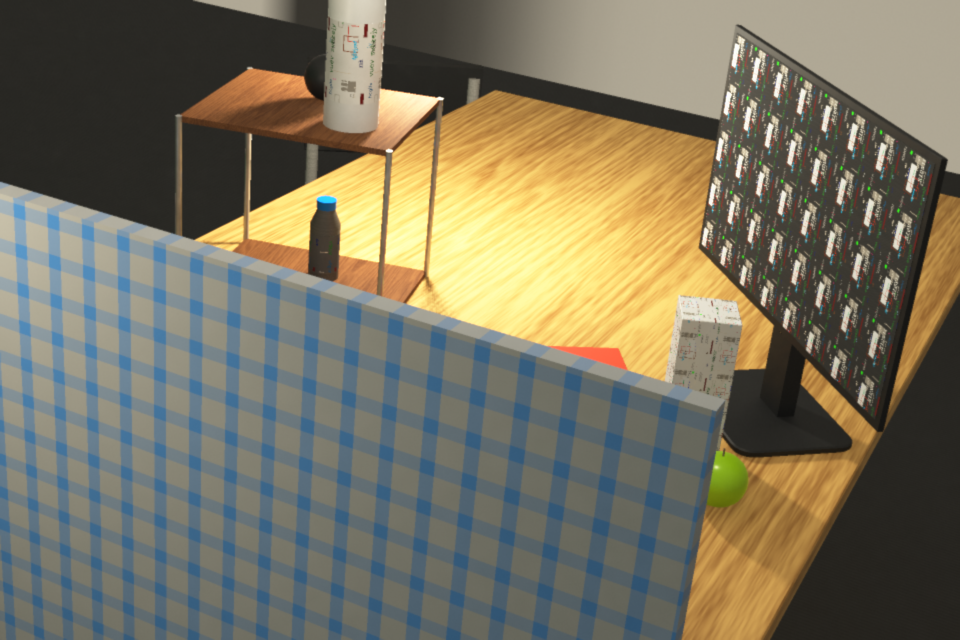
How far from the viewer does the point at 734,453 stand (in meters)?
1.89

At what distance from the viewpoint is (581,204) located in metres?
2.65

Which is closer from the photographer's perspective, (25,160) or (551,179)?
(551,179)

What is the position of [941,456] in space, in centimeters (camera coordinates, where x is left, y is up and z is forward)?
(-117.8, -34.8, 377.8)

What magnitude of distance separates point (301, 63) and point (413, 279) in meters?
4.37

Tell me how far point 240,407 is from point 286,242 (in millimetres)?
1205

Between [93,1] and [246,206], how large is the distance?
202.88 inches

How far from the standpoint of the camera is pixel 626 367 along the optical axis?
6.544ft

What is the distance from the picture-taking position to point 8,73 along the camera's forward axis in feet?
19.52

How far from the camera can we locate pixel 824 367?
1.82m

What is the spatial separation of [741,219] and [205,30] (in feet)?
16.96

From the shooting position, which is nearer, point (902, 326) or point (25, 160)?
point (902, 326)

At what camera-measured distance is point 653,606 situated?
1078mm

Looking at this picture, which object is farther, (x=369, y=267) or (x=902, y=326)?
(x=369, y=267)

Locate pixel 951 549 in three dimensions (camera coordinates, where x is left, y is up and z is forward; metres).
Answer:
(-1.078, -0.525, 3.386)

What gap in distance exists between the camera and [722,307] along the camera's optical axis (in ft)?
5.89

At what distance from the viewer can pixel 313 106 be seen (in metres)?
2.10

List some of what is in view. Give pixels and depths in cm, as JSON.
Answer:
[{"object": "monitor", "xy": [814, 245], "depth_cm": 183.4}]
